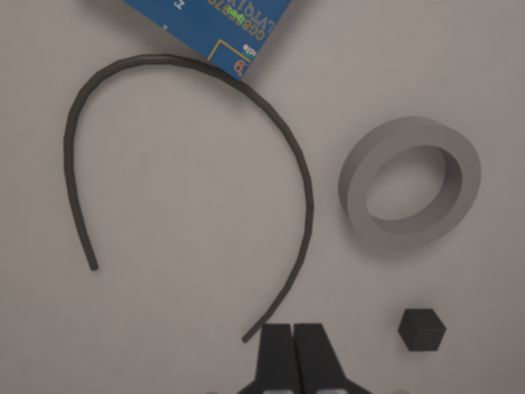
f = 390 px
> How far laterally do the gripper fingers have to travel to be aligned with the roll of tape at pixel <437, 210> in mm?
Close to 139 millimetres to the right.
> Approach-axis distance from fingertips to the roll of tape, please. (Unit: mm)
It's 203 millimetres.
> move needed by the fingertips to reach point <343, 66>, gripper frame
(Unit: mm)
Head 50 millimetres to the right, 103 millimetres up and 180 millimetres forward.
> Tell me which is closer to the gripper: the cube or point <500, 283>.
The cube is nearest.
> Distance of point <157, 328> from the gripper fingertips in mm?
About 272 millimetres.
